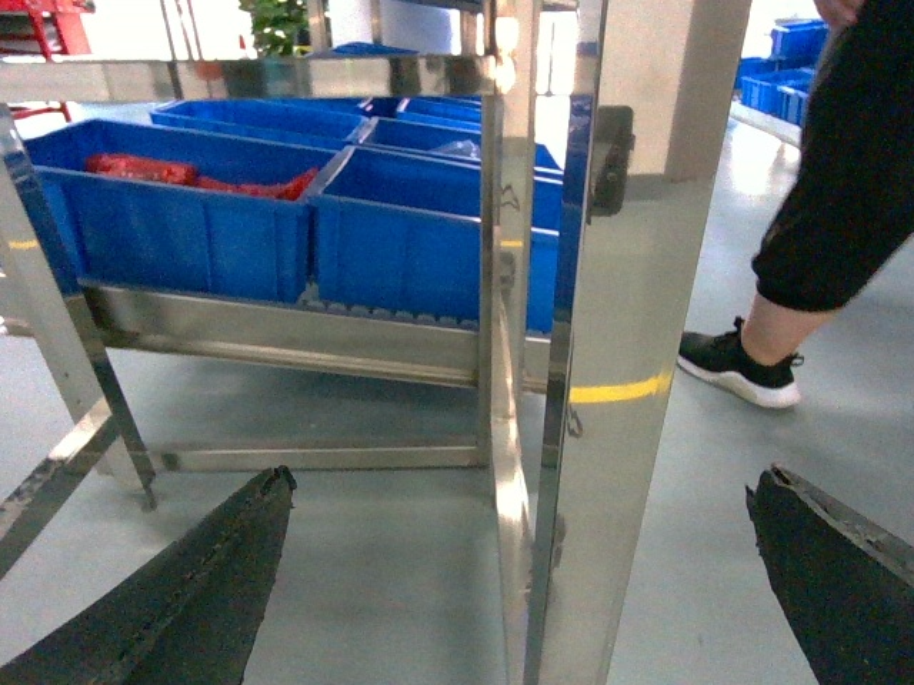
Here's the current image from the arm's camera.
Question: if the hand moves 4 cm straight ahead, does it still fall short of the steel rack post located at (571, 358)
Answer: Yep

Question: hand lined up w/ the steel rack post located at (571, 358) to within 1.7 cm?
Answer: Nope

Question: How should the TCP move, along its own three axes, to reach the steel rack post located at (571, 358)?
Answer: Right 2.5 cm, down 2.5 cm and forward 8.6 cm

